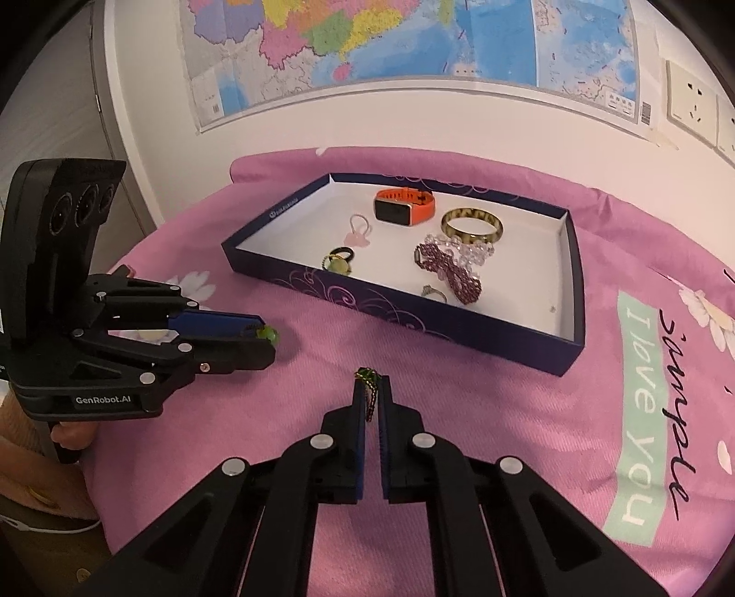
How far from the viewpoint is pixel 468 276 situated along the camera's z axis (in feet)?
0.641

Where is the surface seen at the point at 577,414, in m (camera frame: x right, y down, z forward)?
(0.120, 0.056, 0.122)

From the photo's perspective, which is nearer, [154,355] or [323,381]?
[154,355]

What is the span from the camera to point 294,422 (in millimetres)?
146

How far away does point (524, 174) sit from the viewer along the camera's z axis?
10.99 inches

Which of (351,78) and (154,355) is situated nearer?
(154,355)

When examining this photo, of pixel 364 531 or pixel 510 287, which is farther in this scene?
pixel 510 287

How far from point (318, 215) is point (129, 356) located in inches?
10.47

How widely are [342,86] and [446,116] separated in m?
0.172

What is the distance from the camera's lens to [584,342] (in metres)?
0.120

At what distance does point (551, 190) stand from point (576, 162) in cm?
5.7

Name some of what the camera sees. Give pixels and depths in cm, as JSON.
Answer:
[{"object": "pink bedspread", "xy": [506, 436], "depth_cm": 12.4}]

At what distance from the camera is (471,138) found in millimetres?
300

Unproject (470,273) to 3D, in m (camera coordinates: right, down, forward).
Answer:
(0.077, -0.034, 0.202)

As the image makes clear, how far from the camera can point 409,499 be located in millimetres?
68

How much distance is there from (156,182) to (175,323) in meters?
1.295

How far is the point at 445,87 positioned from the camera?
0.263m

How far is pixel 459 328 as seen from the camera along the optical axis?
15.8cm
